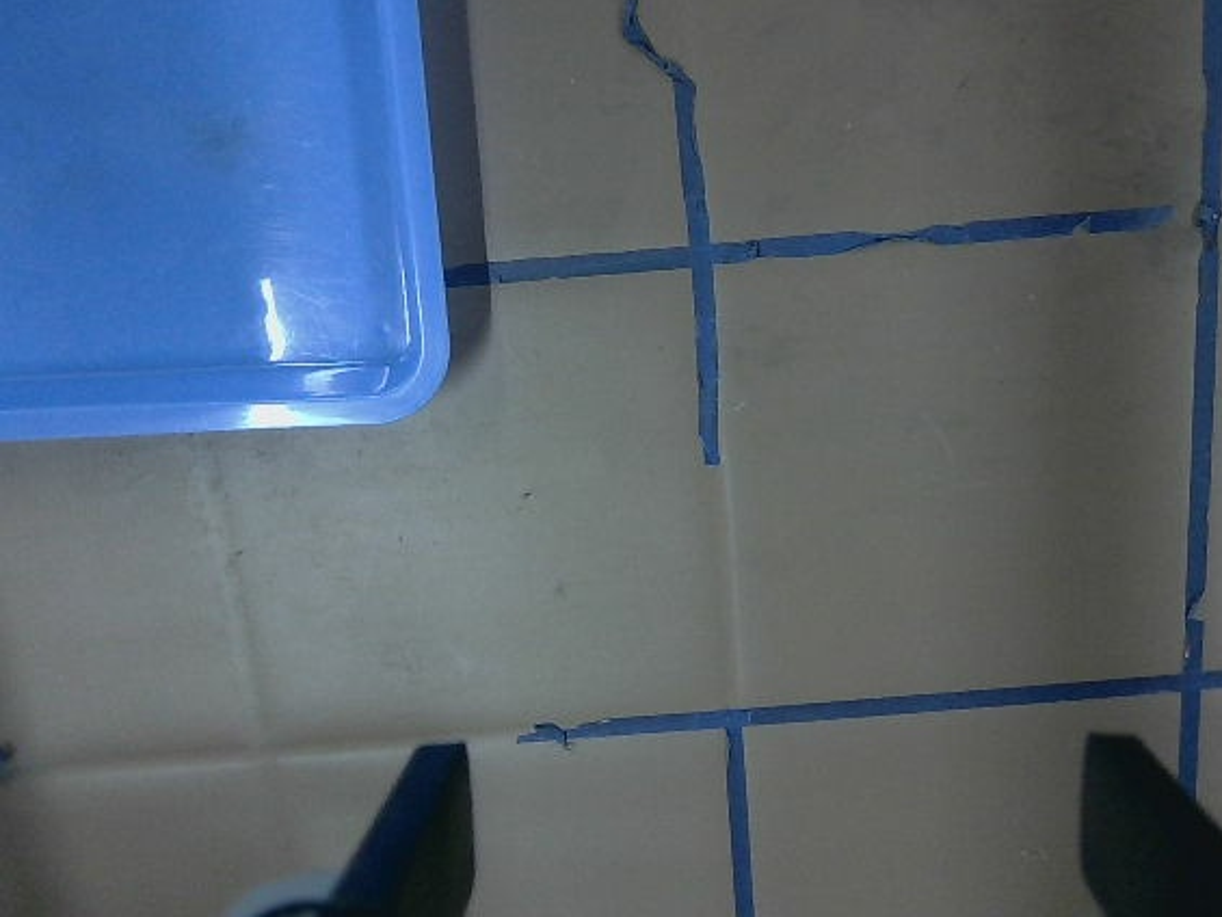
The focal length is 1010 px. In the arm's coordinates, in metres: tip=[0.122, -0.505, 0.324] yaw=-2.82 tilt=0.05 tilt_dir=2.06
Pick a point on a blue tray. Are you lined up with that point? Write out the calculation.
Blue tray: pixel (223, 262)
Where the gripper would land: (717, 409)
Gap right in the picture ≈ -0.228 m
Gap up in the picture ≈ 0.077 m
Picture right, in the arm's axes = (cos(yaw), sin(yaw)) = (cos(-2.82), sin(-2.82)) = (-0.949, -0.316)
Picture up, in the arm's axes = (-sin(yaw), cos(yaw)) = (0.316, -0.949)
Move = gap right * picture right + gap up * picture up = -0.228 * (-0.949, -0.316) + 0.077 * (0.316, -0.949) = (0.241, -0.001) m
New position = tip + move = (0.122, -0.505) + (0.241, -0.001) = (0.363, -0.506) m
Length of the move = sqrt(0.241^2 + (-0.001)^2) = 0.241 m
Lined up (within 0.02 m)? 0.241 >= 0.02, so no
